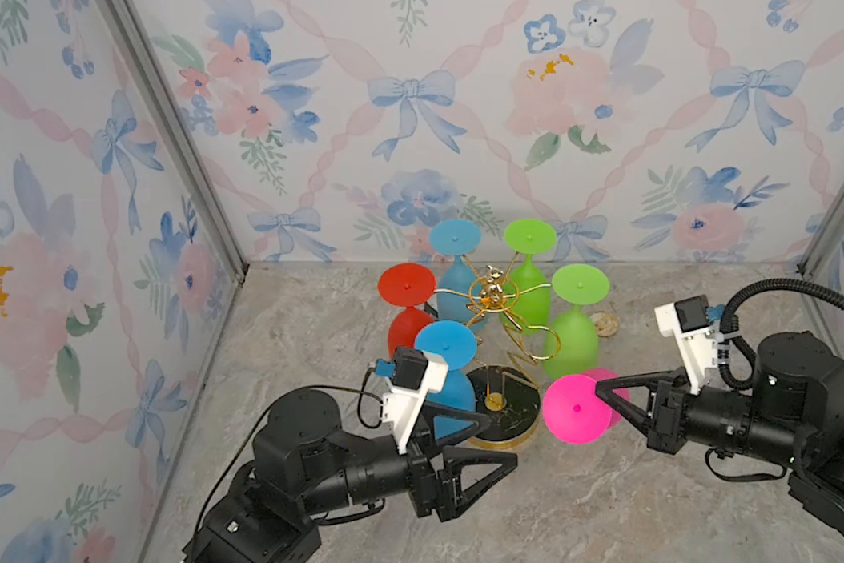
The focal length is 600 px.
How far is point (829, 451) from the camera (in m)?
0.52
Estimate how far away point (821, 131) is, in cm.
103.7
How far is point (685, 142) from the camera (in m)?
1.06
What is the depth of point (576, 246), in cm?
124.4
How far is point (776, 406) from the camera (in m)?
0.50
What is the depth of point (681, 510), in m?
0.92
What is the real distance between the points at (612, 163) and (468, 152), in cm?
26.1
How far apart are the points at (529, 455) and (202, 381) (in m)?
0.63
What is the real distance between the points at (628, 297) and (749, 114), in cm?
38.6
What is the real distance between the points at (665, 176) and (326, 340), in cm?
70.1
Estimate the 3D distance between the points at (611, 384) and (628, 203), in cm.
63.0
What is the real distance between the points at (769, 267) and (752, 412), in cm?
80.1
